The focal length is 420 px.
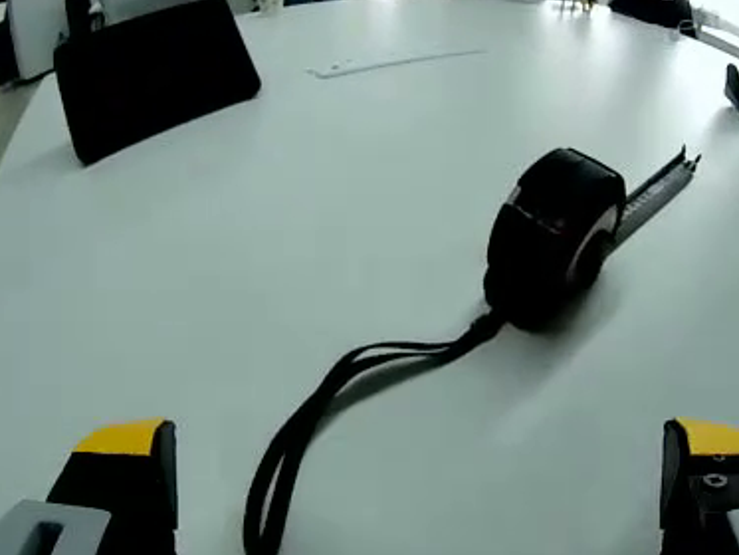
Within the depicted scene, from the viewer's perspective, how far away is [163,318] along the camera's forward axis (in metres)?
0.23

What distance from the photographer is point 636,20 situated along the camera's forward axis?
1296 mm

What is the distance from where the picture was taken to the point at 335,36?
2.235ft

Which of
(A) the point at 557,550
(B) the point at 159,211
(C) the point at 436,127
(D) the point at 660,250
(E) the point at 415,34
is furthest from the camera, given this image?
(E) the point at 415,34

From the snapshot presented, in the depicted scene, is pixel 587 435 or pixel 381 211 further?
pixel 381 211

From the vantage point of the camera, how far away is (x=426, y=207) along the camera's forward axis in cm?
30.5

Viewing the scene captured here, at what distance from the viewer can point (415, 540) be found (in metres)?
0.15

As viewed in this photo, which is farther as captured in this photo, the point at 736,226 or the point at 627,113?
the point at 627,113

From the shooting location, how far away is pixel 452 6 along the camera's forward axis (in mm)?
970

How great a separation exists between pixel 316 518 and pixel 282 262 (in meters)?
0.16

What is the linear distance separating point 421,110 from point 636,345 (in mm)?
331

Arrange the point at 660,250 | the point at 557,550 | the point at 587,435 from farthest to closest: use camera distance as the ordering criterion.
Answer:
the point at 660,250, the point at 587,435, the point at 557,550

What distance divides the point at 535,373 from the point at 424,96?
0.37 meters

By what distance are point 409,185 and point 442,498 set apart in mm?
234

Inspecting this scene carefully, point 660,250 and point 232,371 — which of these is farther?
point 660,250

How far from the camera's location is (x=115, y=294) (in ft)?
0.81

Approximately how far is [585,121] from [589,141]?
5.7 cm

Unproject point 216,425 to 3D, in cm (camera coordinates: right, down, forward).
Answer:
(-7.5, 7.2, 18.6)

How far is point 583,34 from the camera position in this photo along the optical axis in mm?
843

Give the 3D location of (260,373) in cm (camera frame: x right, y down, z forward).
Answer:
(-5.6, 4.9, 20.7)

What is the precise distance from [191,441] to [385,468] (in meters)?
0.09

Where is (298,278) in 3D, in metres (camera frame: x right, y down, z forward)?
(-0.044, 0.001, 0.254)

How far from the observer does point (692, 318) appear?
222 millimetres
